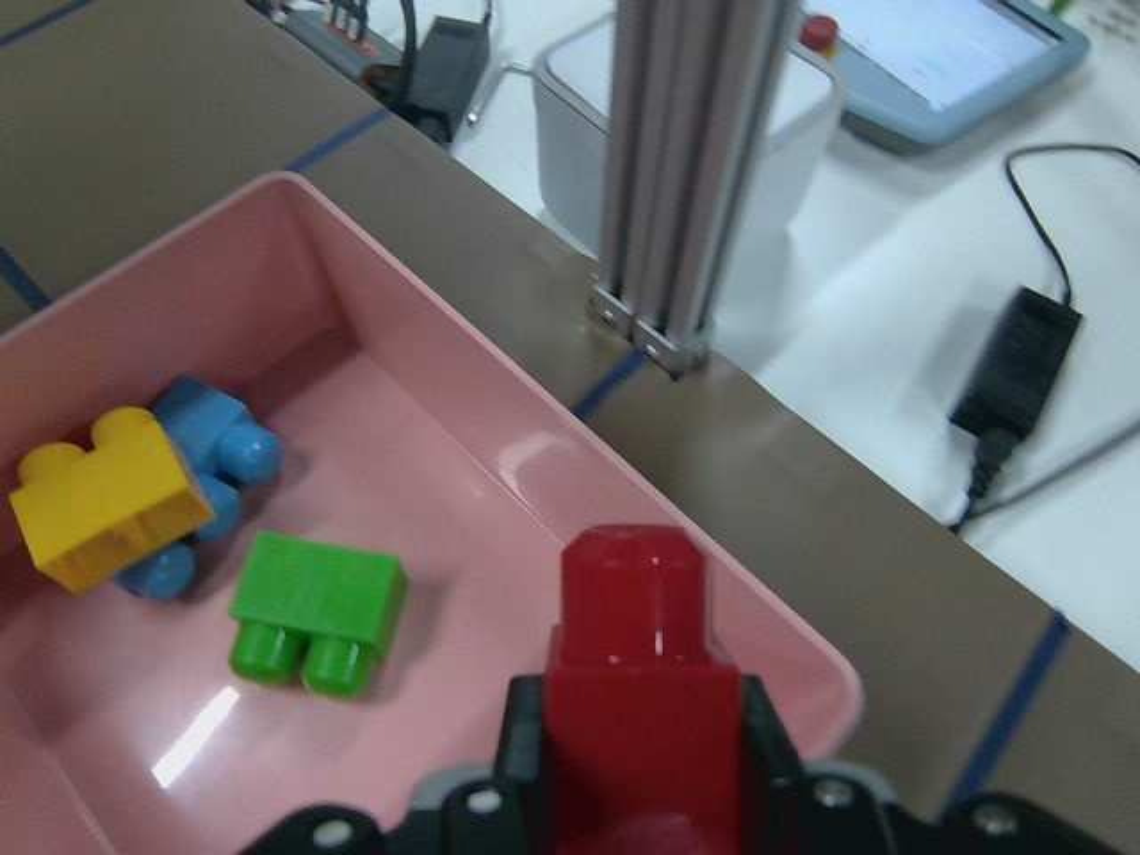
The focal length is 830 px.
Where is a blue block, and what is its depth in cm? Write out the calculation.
Location: (216, 431)
Edge pixels: (170, 388), (262, 480)
Size in pixels = √((262 − 170)² + (480 − 388)²) = 130 px
Real size ≈ 6.2 cm
Distance = focal length × real size / size in pixels = 830 × 6.2 / 130 = 39.6 cm
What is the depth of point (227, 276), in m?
0.382
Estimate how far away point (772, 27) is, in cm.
27.5
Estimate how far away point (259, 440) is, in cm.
38.7
